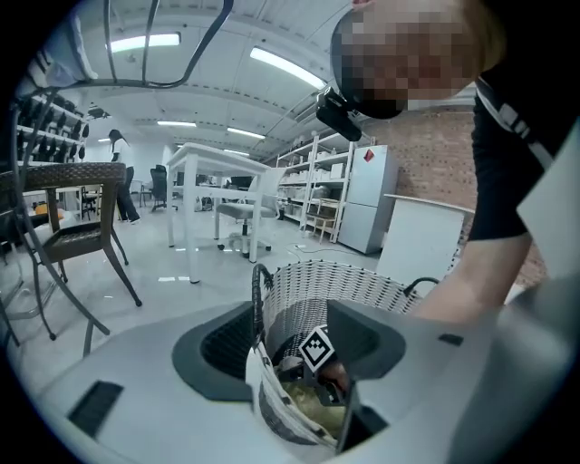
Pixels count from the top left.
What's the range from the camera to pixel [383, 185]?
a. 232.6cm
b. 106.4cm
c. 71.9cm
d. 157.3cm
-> d.
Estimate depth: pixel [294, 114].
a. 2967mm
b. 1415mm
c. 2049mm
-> a.
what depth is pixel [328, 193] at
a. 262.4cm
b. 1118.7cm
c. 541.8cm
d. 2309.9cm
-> a.
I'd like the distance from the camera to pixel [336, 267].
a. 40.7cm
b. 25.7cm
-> a.
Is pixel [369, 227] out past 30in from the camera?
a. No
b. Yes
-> b.
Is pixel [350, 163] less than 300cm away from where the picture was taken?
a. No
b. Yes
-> b.
